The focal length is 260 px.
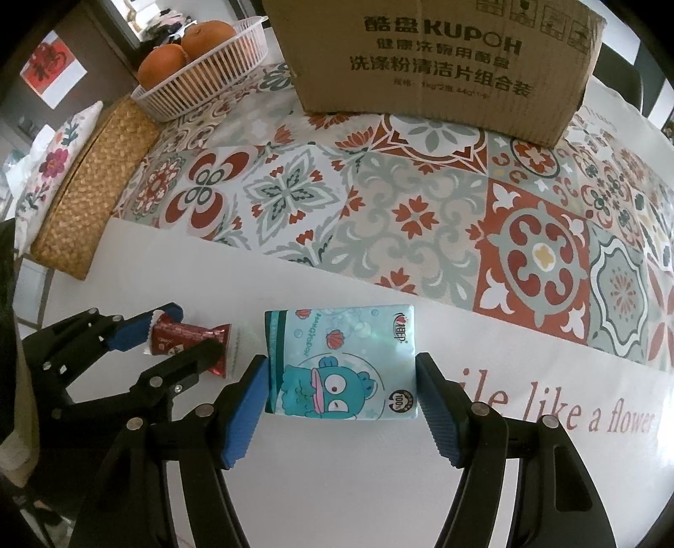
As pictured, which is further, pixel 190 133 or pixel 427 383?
pixel 190 133

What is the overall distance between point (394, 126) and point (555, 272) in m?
0.165

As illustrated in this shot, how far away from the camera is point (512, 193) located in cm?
14.7

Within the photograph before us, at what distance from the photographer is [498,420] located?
0.213ft

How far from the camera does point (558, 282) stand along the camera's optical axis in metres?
0.125

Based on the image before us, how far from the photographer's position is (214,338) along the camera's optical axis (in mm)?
139

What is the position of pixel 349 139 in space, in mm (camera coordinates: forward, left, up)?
(183, -6, 120)

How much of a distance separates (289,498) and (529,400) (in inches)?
6.11

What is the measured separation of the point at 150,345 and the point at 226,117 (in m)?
0.259

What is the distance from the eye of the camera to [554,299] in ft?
0.403

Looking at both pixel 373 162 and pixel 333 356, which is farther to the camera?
pixel 373 162

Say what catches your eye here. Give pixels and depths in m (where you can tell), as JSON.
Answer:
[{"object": "patterned cloth", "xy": [421, 211], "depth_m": 0.155}, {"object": "cardboard box", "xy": [430, 63]}, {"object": "teal tissue pack", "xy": [341, 363], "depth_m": 0.108}]

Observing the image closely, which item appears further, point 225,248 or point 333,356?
point 225,248

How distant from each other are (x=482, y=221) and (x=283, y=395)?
0.153 meters

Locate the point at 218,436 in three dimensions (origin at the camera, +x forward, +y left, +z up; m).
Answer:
(0.065, 0.038, -0.046)

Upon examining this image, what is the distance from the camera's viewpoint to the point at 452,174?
0.521 feet

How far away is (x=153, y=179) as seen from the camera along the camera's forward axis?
0.761 feet

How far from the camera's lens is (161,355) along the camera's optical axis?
0.162 m
